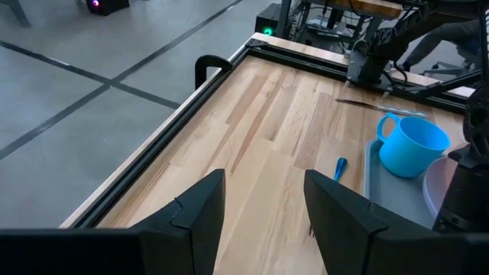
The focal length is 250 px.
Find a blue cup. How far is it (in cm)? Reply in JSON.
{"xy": [406, 163], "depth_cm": 44.3}
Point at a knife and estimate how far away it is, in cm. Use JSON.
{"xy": [365, 104], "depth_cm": 65.2}
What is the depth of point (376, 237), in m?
0.057
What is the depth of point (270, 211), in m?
0.398
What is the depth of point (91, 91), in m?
1.914
